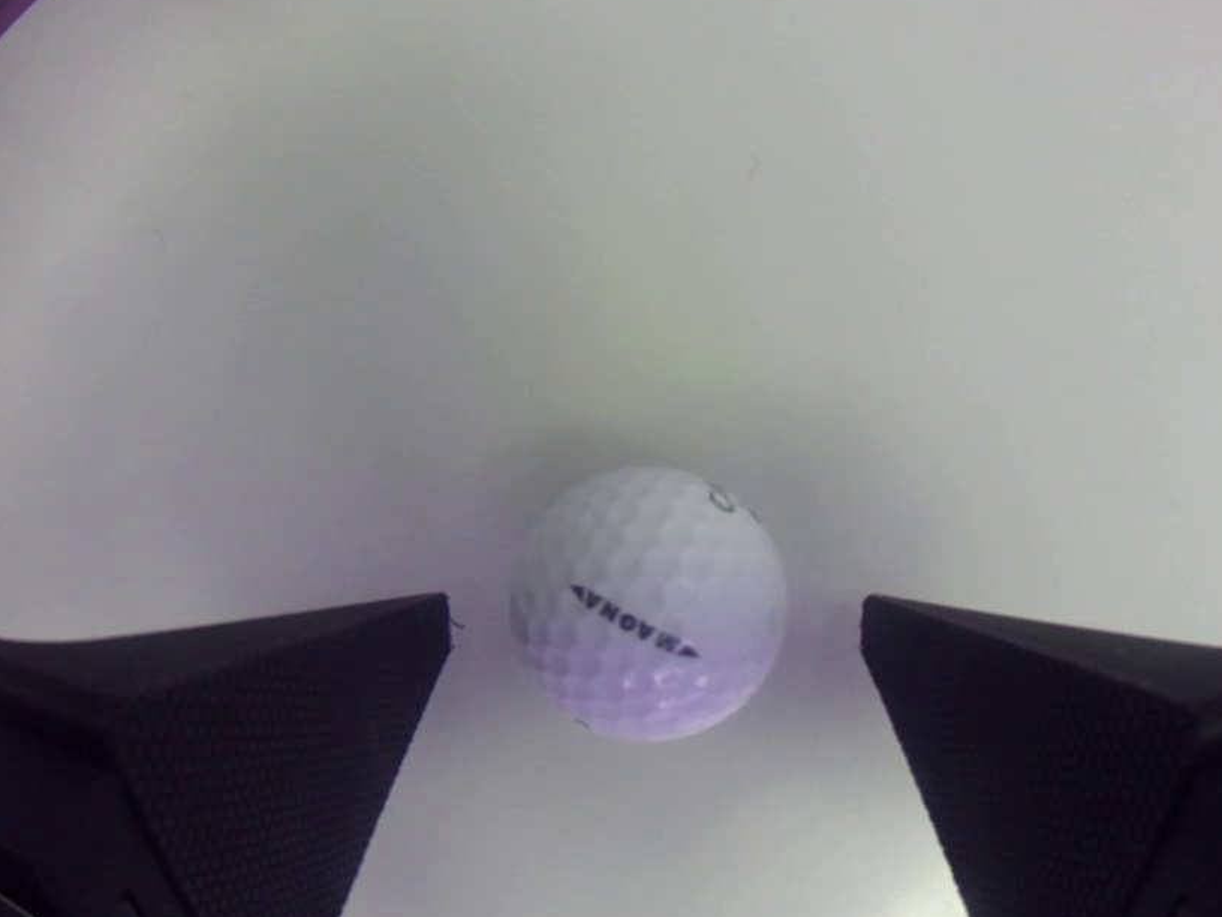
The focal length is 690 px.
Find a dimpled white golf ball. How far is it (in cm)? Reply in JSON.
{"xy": [649, 606], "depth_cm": 9.5}
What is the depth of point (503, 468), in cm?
13.7
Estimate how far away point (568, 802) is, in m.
0.118
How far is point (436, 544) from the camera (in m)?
0.133
